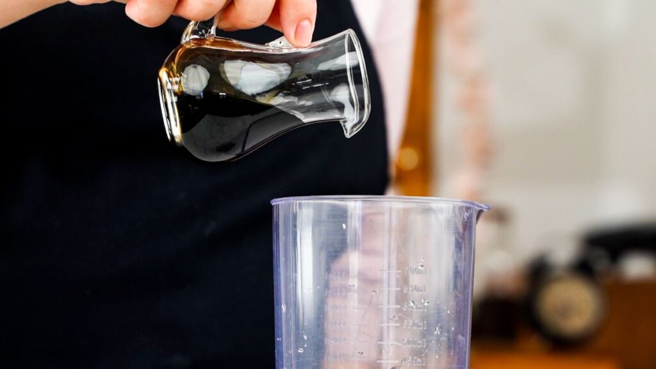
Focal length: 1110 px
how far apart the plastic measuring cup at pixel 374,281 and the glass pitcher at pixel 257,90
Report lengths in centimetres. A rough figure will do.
about 10 cm
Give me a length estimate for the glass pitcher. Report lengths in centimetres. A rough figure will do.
about 10 cm
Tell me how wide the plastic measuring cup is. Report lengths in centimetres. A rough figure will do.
about 9 cm
